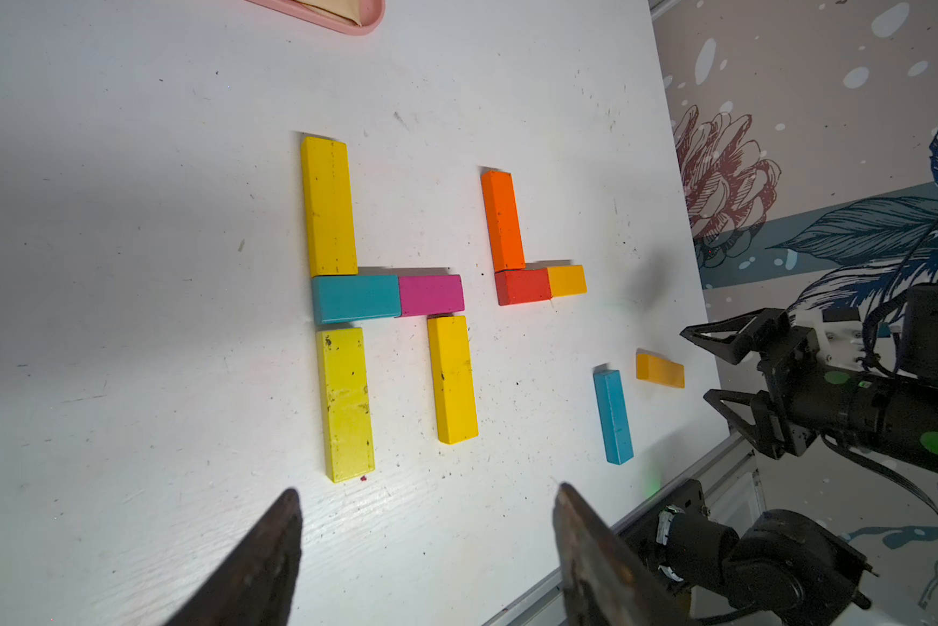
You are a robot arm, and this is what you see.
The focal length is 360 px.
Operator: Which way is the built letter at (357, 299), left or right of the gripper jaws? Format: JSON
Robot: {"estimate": "left"}
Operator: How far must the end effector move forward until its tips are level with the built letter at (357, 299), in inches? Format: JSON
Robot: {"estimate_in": 6.1}
